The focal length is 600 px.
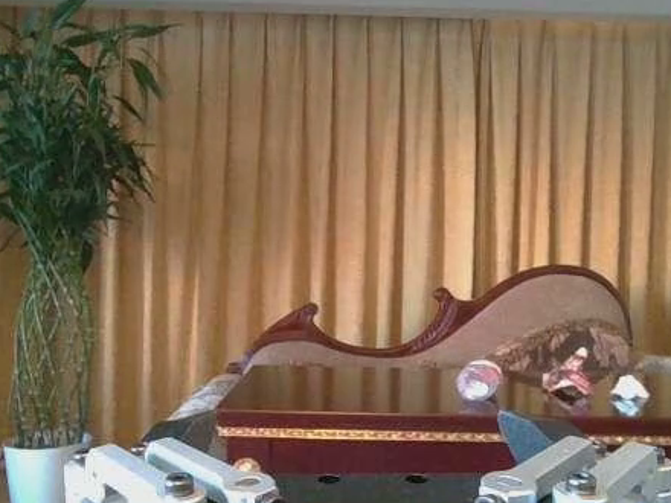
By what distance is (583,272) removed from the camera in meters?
2.56

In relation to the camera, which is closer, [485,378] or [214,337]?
[485,378]

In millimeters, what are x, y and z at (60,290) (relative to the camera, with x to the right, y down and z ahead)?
(-1095, 156, 2365)

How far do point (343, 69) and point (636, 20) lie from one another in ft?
4.91

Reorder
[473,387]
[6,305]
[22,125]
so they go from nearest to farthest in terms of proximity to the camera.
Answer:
[473,387] → [22,125] → [6,305]

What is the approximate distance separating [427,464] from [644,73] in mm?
2976

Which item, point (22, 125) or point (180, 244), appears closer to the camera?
point (22, 125)

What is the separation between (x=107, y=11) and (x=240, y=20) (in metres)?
0.68

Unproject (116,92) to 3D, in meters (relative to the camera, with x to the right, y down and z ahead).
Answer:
(-1.112, -0.808, 3.075)

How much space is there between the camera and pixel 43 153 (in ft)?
7.39

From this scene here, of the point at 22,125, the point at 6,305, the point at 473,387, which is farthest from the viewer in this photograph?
the point at 6,305

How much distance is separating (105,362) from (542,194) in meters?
2.41

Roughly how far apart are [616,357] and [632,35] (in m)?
1.86

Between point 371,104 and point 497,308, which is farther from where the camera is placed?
point 371,104

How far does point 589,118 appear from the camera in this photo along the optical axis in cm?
317.4

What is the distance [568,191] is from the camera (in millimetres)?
3153

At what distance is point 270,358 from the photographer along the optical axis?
2.43 meters

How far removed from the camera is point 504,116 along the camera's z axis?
314.5 centimetres

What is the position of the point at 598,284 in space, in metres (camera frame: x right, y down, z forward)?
(1.113, 0.140, 2.543)

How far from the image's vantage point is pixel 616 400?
105.0 cm

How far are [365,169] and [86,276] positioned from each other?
1519 mm

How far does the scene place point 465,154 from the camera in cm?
308.9

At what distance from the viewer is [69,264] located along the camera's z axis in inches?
93.74
